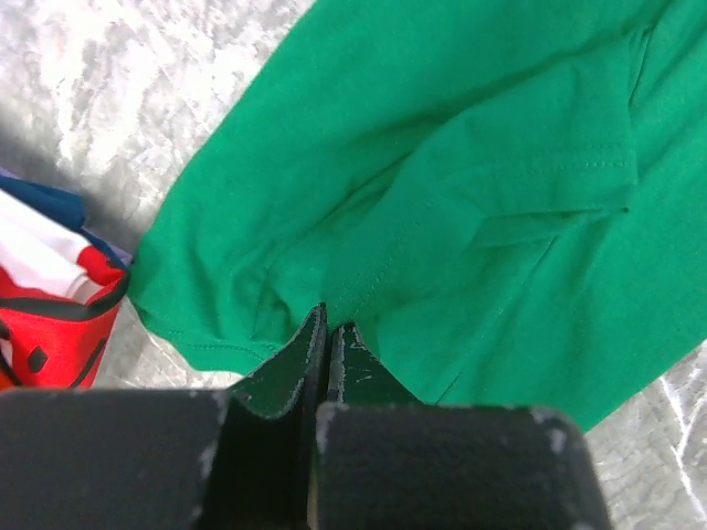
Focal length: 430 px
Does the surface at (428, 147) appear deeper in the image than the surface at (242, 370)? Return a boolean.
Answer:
false
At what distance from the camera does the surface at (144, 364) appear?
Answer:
8.8 in
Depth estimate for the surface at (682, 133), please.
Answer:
6.2 in
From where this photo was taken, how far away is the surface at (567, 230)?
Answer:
6.7 in
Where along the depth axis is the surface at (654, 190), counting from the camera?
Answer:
6.5 in
